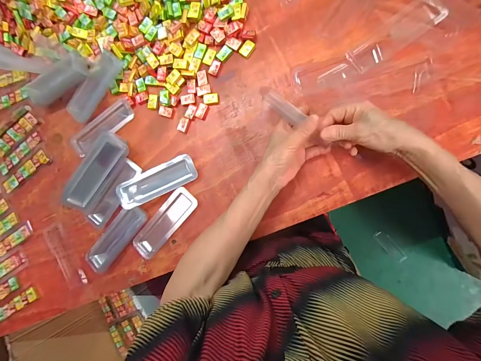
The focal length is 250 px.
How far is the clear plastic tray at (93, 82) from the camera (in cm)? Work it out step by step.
Opposite edges: (115, 56), (73, 118)
Real size ≈ 13.8 cm
Size in pixels = √((115 - 73)² + (118 - 56)²) = 75 px
Distance from the camera = focal length · real size / size in pixels = 250 · 13.8 / 75 = 46.0 cm
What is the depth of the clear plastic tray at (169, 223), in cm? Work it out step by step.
Opposite edges: (190, 193), (139, 253)
Real size ≈ 13.9 cm
Size in pixels = √((190 - 139)² + (253 - 193)²) = 79 px
Distance from the camera = focal length · real size / size in pixels = 250 · 13.9 / 79 = 44.0 cm
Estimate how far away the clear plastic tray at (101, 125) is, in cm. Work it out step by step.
Opposite edges: (74, 149), (130, 105)
Real size ≈ 13.5 cm
Size in pixels = √((130 - 74)² + (149 - 105)²) = 71 px
Distance from the camera = focal length · real size / size in pixels = 250 · 13.5 / 71 = 47.5 cm
